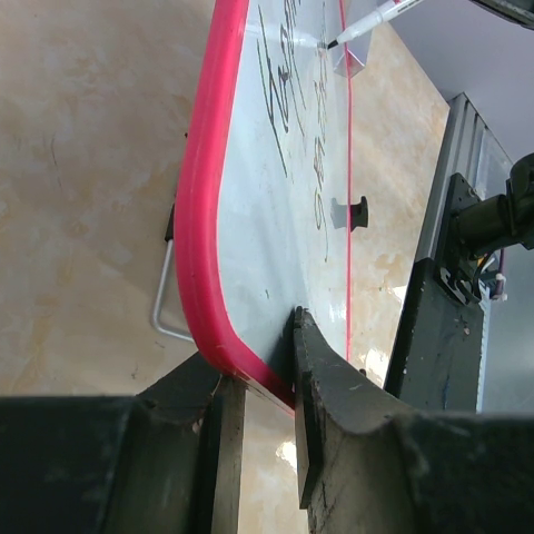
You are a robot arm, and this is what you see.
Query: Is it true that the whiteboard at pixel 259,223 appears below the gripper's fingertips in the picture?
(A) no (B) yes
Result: (A) no
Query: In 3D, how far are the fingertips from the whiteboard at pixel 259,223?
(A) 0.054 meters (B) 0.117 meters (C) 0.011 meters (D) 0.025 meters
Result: (A) 0.054 meters
